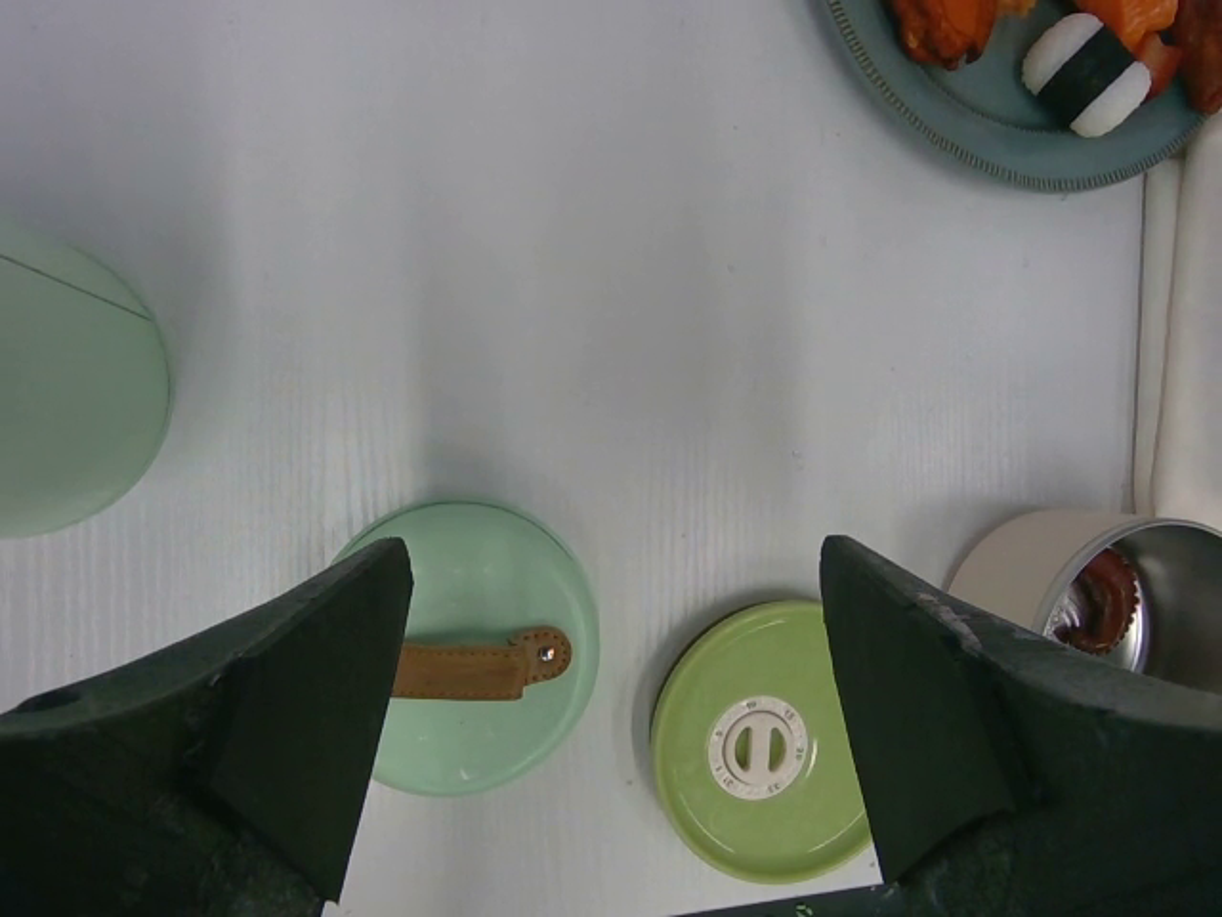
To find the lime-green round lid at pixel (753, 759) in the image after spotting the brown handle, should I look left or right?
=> right
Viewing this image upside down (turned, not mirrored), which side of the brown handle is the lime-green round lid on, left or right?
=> left
